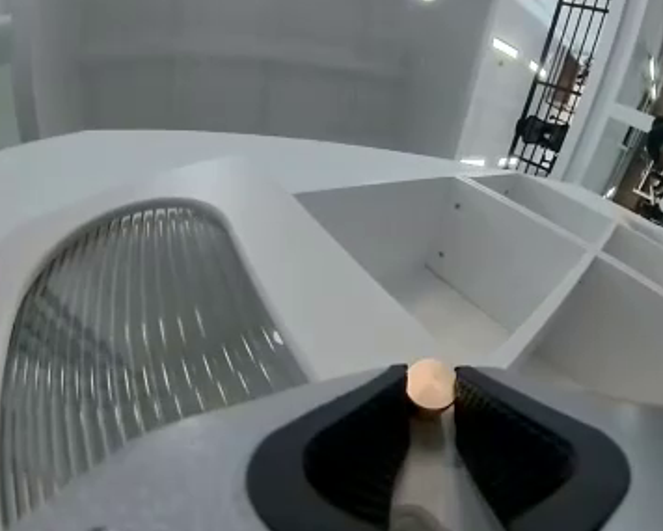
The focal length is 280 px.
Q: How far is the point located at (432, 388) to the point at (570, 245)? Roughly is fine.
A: Just about 16in.
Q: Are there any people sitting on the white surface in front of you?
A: No, nobody is there.
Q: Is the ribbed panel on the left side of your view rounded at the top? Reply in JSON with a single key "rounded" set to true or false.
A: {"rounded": true}
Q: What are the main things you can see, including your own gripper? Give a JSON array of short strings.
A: ["black gripper fingers", "small round copper-coloured object", "ribbed panel with a rounded top", "white open compartments", "black metal grid rack", "grey wall"]
